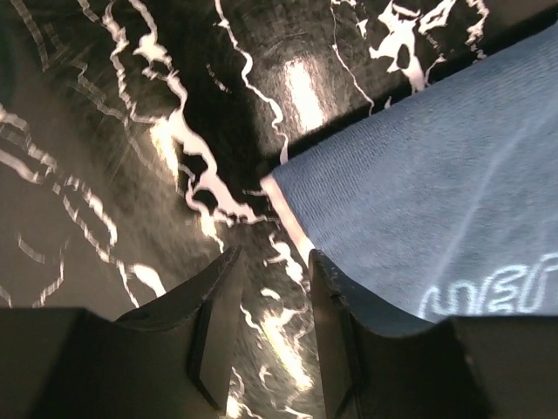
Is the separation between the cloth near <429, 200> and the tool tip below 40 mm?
No.
